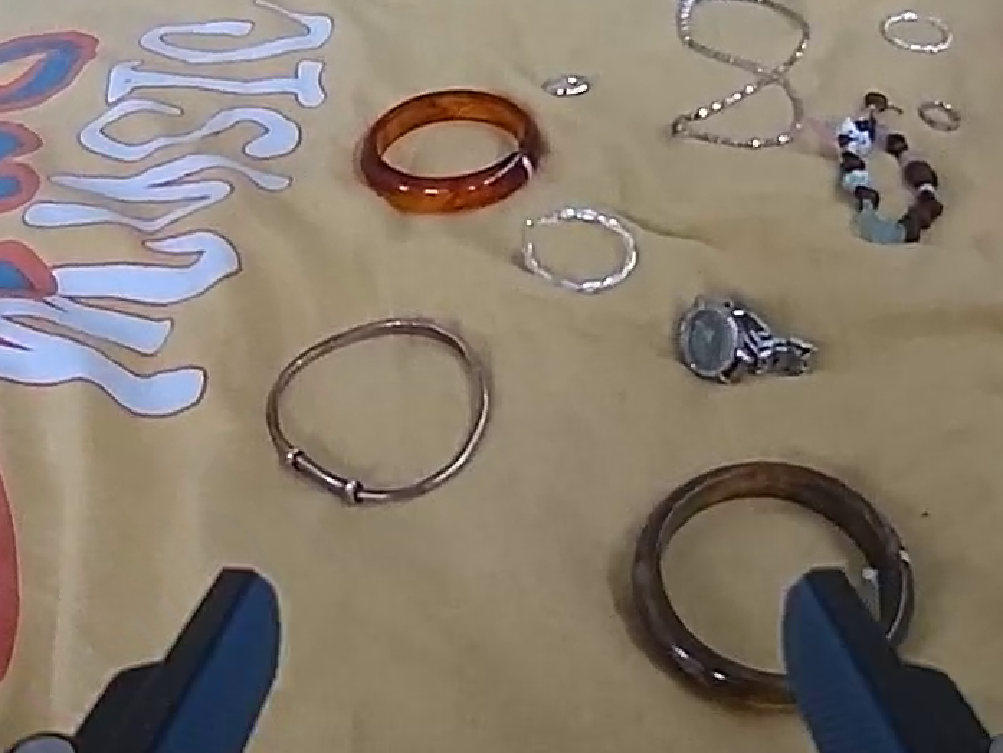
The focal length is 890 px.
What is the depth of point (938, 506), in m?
0.24
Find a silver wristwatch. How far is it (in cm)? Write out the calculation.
Position in the image: (740, 343)
Opposite edges: (675, 341), (808, 341)
Size in the image = 808 - 675 = 133 px
True size ≈ 4.4 cm
Distance from the camera = focal length × true size / size in the image = 890 × 4.4 / 133 = 29.4 cm
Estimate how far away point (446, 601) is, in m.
0.22
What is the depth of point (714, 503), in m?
0.24
